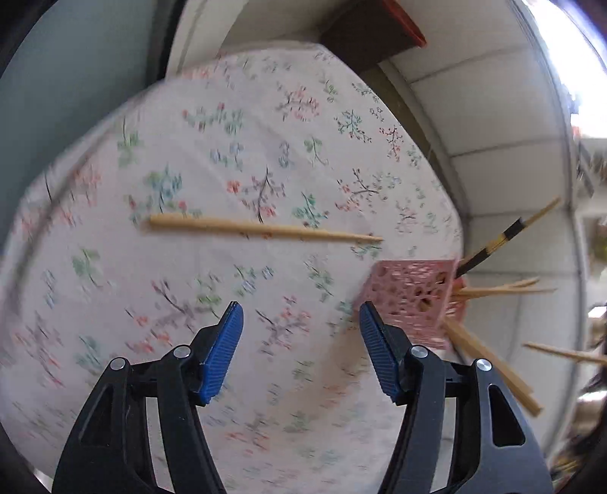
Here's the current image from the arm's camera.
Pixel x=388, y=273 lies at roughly 10 in from the camera.
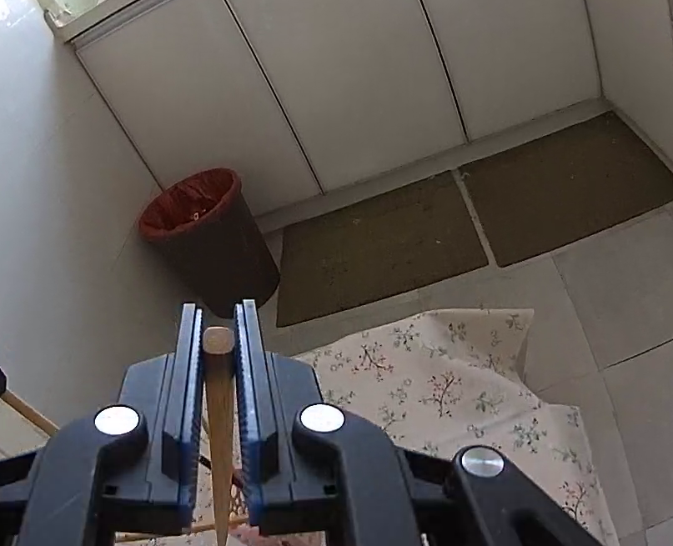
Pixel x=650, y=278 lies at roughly 34 in from the camera.
